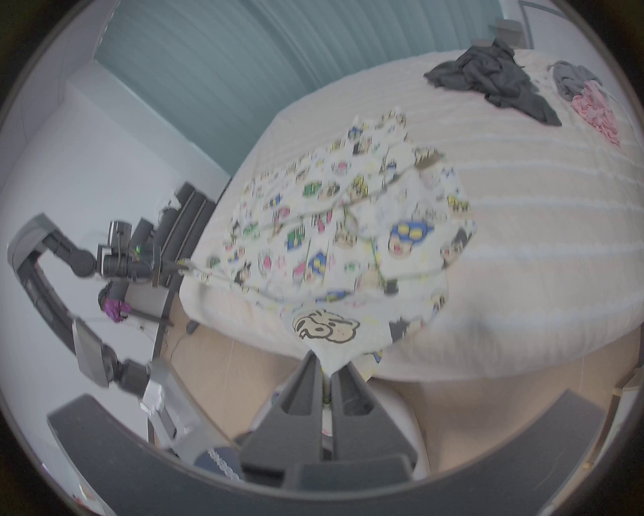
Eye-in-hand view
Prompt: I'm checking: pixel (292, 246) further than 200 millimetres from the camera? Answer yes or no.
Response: yes

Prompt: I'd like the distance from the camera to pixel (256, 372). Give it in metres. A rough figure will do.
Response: roughly 0.74 metres

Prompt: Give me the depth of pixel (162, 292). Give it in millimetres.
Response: roughly 1567 millimetres

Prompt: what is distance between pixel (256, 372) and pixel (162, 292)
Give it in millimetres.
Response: roughly 1759 millimetres

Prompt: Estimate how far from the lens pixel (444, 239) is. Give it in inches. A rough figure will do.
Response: roughly 7 inches

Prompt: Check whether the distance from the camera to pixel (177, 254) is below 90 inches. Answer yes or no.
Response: yes

